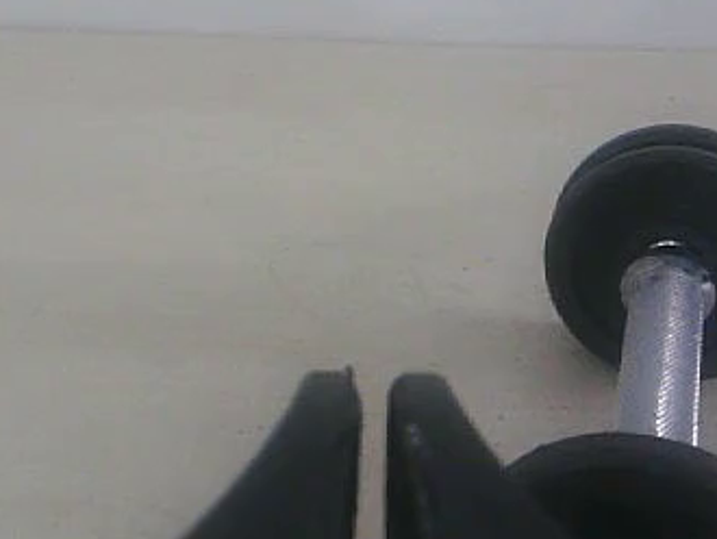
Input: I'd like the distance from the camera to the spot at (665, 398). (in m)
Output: Measured from the camera, the spot at (665, 398) is 0.314 m away.
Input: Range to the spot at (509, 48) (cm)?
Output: In camera coordinates, the spot at (509, 48) has a depth of 66.1 cm.
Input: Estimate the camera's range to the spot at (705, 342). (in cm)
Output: The estimated depth of the spot at (705, 342) from the camera is 37.9 cm.
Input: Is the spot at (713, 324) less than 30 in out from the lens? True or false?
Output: true
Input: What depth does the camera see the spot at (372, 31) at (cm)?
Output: Looking through the camera, the spot at (372, 31) is about 66.7 cm away.
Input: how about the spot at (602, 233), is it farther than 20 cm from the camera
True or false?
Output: true
